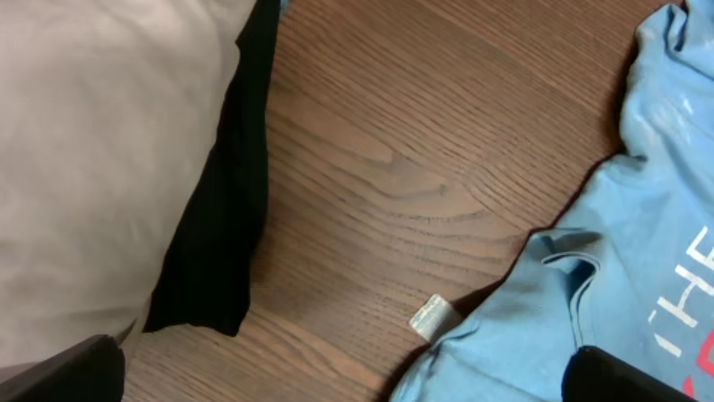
Quick one: depth of the surface at 523,273?
around 30 centimeters
How far off is the surface at 318,199 from the surface at 523,273?
around 14 centimeters
what is distance of the surface at 251,375 to the camera
around 28 centimeters
camera to the surface at 680,382 distance pls
around 31 centimeters
